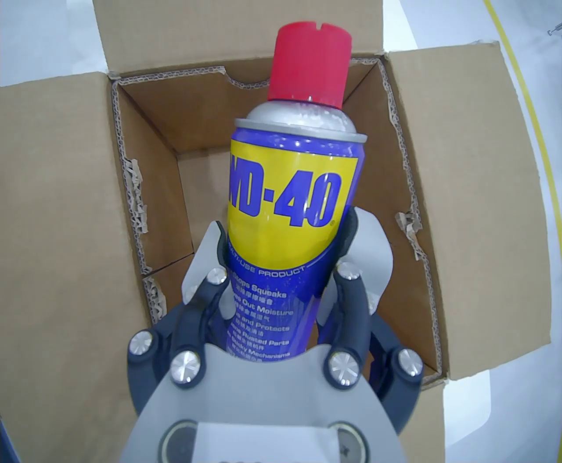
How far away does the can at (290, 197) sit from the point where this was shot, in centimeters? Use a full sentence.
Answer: By my estimate, the can at (290, 197) is 8.2 cm from the camera.
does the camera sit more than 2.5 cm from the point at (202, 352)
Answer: Yes.
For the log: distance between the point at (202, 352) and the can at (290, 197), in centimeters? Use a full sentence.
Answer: The 3D distance between the point at (202, 352) and the can at (290, 197) comes to 5.9 cm.
